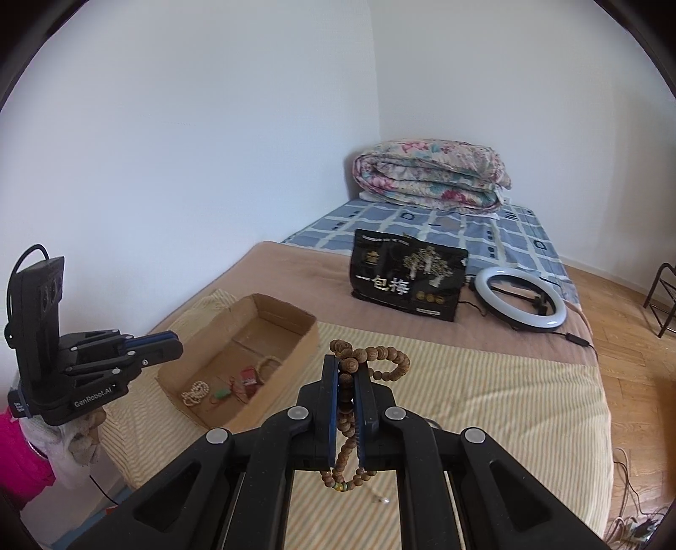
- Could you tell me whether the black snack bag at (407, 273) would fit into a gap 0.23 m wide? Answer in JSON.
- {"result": true}
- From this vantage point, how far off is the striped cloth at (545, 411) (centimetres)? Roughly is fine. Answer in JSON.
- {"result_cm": 28}
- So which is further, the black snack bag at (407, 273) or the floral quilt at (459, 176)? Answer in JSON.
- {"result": "floral quilt"}
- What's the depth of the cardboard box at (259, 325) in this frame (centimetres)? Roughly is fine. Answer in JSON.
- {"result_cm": 50}
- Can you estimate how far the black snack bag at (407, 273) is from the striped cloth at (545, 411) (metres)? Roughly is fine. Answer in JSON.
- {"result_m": 0.37}
